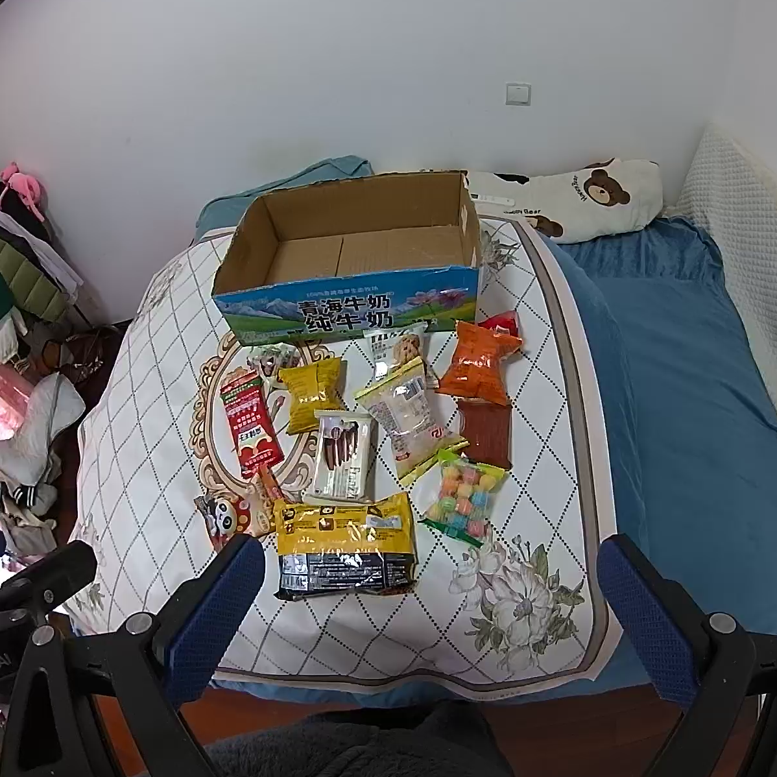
**Question:** hey, in this photo is the candy bag at (464,494) on the left or right side of the chocolate-stick pack at (343,458)?
**Answer:** right

**Question:** Pick the chocolate-stick pack at (343,458) as your reference: is the patterned cloth at (531,598) to the left or to the right in the frame?
**Answer:** right

**Question:** To place the red pack at (249,423) at the patterned cloth at (531,598), which direction across the image would it travel, left or right?
**Answer:** right

**Question:** Moving the chocolate-stick pack at (343,458) so it sits at the bear pillow at (589,196): farther from the camera, or closer to the camera?
**Answer:** farther

